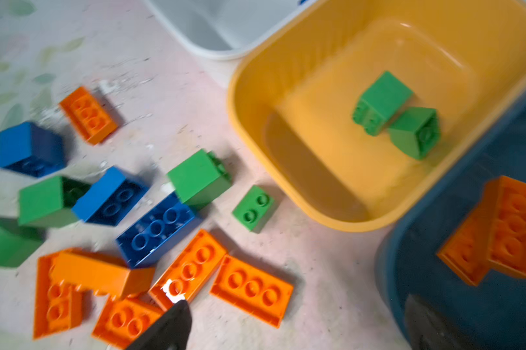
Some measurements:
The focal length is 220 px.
Going by the picture, should the yellow tub located at <456, 37> be shifted right or left to make it less off-centre? Answer: Left
Scanning this image right to left, as in Arabic, would you reach the blue brick located at <113, 195> after or before the centre? Answer: After
To slide the orange brick located at <191, 270> horizontally in the image until it touches the green brick located at <48, 200>, which way does the orange brick located at <191, 270> move, right or left? Answer: Left
Suppose a toss meant for the green brick located at <48, 200> hit the orange brick located at <191, 270> instead. Did it go wide to the left or right of the target, as seen by the camera? Answer: Right
Viewed upside down, would the blue brick located at <113, 195> look higher in the photo than the orange brick located at <191, 270>? Answer: No
